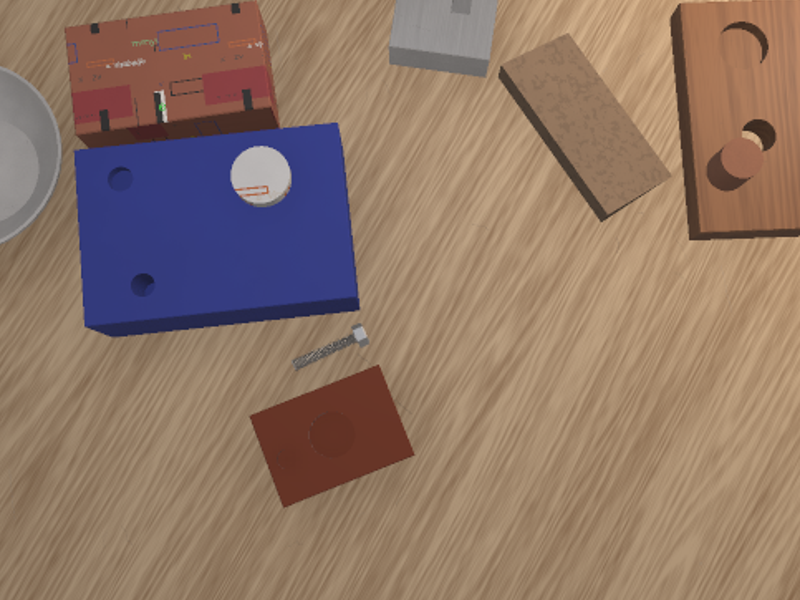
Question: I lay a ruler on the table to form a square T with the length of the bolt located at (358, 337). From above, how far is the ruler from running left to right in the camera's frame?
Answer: 66 degrees

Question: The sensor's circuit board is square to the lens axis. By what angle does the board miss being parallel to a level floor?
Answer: 10 degrees

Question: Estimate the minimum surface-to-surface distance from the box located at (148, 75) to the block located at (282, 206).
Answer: 1.1 cm

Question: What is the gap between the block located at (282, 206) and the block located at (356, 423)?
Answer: 4.0 cm

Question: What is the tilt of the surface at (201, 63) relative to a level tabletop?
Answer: 0 degrees

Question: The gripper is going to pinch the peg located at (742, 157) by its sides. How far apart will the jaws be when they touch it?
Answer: 2.4 cm

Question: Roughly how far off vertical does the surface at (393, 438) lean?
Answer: 90 degrees

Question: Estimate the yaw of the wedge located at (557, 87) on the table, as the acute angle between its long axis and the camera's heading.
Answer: 32 degrees

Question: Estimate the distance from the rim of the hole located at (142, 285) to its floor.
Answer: 2.5 cm

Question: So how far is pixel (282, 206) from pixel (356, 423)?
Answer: 13.1 cm

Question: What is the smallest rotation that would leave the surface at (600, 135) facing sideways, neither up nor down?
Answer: 73 degrees

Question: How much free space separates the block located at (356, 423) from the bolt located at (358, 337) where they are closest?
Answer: 1.7 cm

